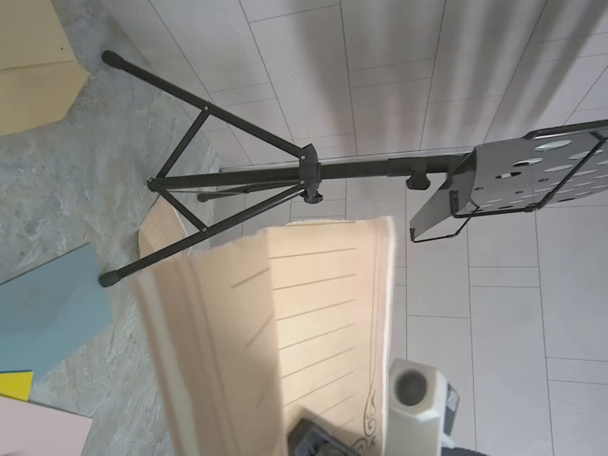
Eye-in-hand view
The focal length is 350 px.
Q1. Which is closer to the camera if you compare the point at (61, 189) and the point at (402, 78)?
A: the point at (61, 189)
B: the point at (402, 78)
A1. A: the point at (61, 189)

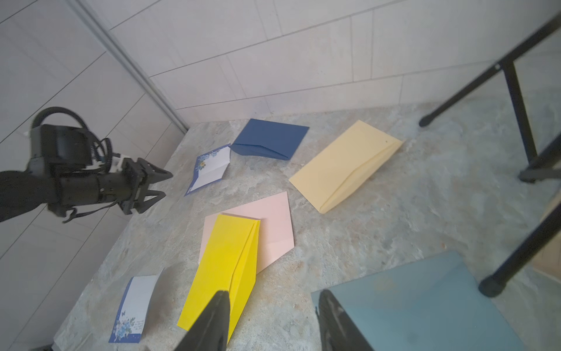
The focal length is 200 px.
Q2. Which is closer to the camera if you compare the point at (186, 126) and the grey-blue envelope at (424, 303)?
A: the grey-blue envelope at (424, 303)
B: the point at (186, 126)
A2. A: the grey-blue envelope at (424, 303)

